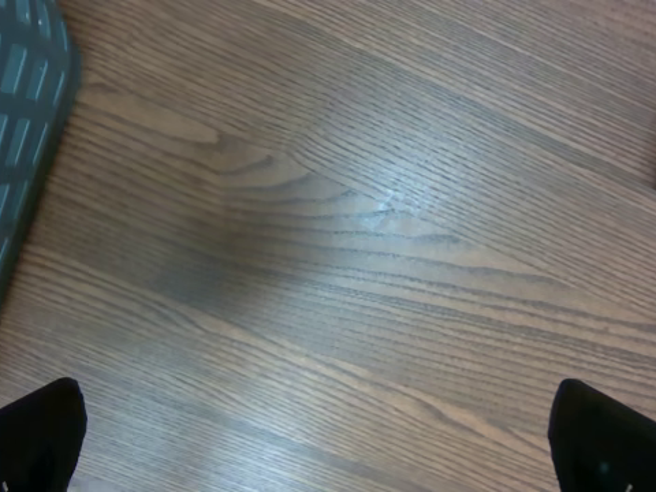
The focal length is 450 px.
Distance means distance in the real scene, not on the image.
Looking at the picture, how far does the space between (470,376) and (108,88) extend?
33.5 centimetres

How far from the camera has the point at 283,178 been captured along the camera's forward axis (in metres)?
0.311

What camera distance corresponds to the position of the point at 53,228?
0.301 m

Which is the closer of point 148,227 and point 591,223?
point 148,227

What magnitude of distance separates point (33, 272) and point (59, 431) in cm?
26.8

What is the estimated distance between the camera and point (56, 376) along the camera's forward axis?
0.316 m

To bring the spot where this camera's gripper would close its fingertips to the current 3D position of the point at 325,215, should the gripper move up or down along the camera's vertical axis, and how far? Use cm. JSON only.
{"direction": "up", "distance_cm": 5.6}

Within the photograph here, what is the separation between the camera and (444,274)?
33.2cm

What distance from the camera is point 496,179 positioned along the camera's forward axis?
32.5 centimetres

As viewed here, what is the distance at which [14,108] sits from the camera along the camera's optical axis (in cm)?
20.7

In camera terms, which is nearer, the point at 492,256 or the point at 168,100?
the point at 168,100

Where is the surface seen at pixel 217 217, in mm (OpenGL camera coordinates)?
(-78, 20, -311)

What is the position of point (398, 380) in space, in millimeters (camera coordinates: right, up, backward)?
(53, -103, -341)

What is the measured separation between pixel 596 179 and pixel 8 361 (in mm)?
451

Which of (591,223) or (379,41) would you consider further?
(591,223)

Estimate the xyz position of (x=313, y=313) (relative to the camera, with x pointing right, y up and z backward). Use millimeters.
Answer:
(-11, -50, -327)

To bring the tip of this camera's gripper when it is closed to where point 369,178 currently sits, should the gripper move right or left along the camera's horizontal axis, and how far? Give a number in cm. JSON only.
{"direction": "right", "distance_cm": 3.4}

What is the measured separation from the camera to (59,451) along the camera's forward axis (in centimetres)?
8.6

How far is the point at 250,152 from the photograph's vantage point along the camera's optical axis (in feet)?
1.004

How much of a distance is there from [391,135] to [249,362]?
0.194 meters

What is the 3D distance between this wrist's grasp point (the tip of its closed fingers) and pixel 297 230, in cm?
22.8

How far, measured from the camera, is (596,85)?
1.057 ft

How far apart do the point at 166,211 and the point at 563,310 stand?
0.306m

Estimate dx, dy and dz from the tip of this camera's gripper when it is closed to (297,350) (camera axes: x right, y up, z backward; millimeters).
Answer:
(-18, -44, -235)

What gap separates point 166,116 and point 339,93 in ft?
0.392
